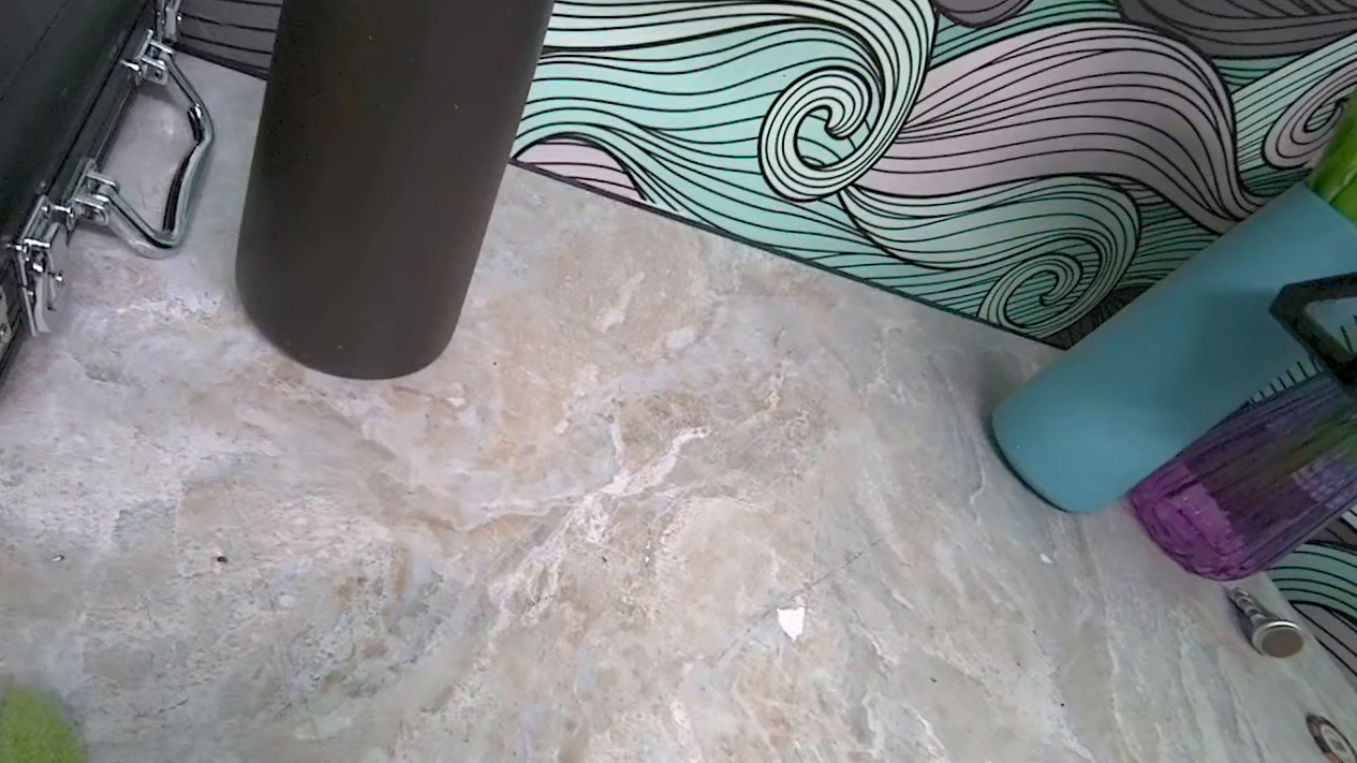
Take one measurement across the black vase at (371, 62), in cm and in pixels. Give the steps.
Real span ~ 8.6 cm
Edges: (277, 41), (524, 97)
Span in pixels = sqrt((524 - 277)**2 + (97 - 41)**2) = 253 px
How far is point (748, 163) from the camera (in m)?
0.58
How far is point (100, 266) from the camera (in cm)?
31.1
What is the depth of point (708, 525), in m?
0.38
